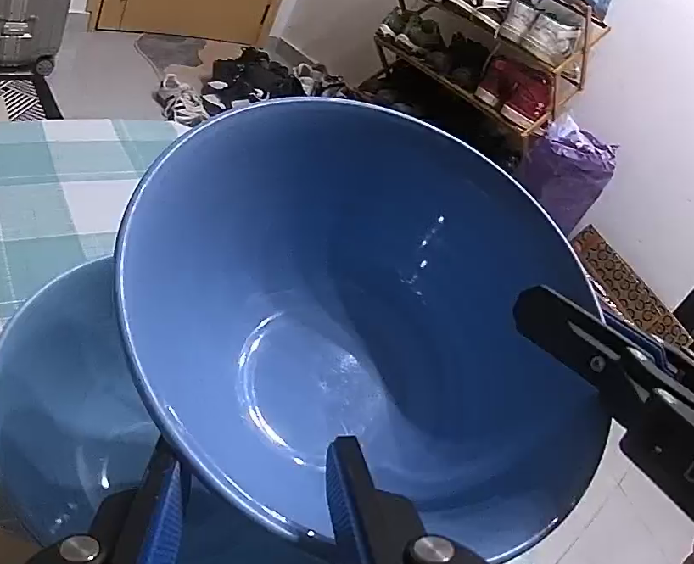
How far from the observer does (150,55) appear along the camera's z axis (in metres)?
1.873

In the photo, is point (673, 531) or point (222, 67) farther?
point (222, 67)

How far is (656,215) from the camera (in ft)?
4.574

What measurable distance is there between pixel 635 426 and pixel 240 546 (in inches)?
6.28

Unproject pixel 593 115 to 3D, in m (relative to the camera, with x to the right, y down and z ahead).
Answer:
(0.811, -0.533, 1.483)

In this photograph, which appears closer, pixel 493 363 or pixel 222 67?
pixel 493 363

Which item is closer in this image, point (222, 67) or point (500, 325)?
point (500, 325)

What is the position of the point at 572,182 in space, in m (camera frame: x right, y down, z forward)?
(0.633, -0.276, 1.333)

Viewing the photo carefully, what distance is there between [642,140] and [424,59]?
74.8cm

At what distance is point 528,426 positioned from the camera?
0.172 meters

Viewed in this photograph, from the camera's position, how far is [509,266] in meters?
0.206

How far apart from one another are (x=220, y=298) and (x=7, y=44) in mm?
1663

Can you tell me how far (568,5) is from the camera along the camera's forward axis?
1.229 m

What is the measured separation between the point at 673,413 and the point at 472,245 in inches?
4.71

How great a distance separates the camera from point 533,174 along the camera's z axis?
4.449 feet

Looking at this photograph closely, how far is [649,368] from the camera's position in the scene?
13.2cm

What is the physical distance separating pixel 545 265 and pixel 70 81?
1735 mm

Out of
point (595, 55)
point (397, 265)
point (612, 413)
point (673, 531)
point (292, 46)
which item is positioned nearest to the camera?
point (612, 413)

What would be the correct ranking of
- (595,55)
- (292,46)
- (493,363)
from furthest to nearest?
1. (292,46)
2. (595,55)
3. (493,363)

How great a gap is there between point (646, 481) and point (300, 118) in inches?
63.19

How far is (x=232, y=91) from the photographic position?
1.665 meters

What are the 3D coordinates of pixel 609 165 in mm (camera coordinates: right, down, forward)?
(753, -329, 1313)

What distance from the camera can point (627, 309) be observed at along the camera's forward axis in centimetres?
143.4
